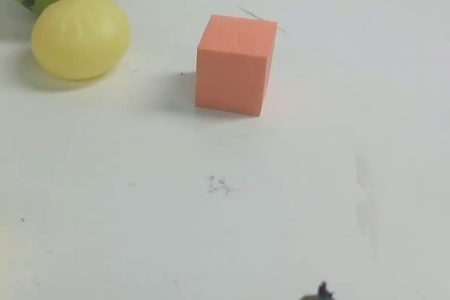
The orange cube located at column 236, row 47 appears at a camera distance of 32.3 centimeters.
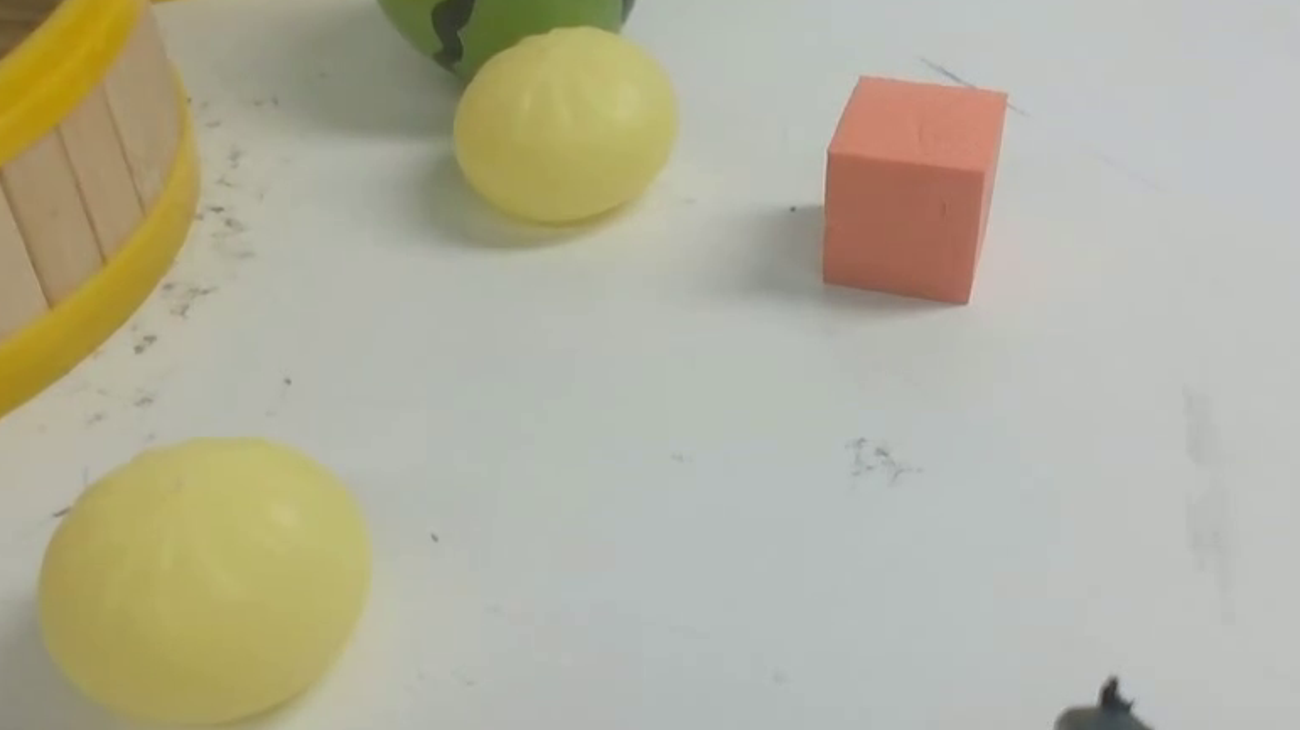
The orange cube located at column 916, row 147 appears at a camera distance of 32.3 centimeters.
